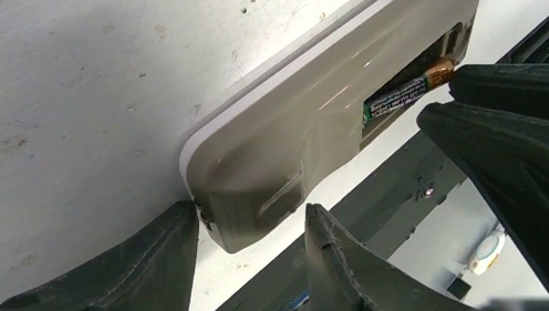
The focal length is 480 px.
The surface at (377,131) has a depth from the camera of 0.173 m.
In the comparison between the surface at (462,162) and the surface at (197,152), the closer to the camera is the surface at (197,152).
As the crow flies, the surface at (270,55) to the surface at (377,131) is 0.054 m.
Comparing how far the surface at (205,176) and the surface at (400,38) are from the camera, the nearer is the surface at (205,176).
Looking through the camera, the surface at (270,55) is about 0.142 m away.
In the real scene, the surface at (462,162) and the surface at (205,176) are separated by 0.094 m, point to point.
The z-distance from the camera to the surface at (148,75) is 0.113 m.
